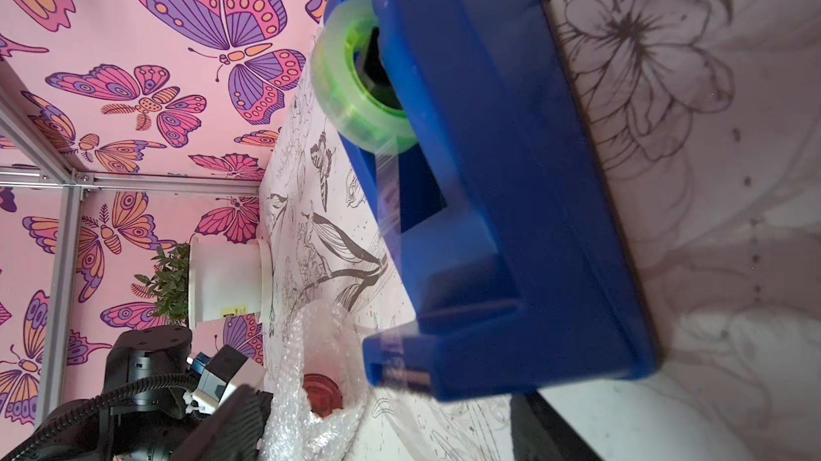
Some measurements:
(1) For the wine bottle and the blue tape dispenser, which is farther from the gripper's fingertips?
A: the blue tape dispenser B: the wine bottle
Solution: B
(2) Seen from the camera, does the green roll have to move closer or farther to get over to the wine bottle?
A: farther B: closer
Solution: A
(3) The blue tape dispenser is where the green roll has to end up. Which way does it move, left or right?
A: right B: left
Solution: A
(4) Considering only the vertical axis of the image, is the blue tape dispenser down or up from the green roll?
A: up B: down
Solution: B
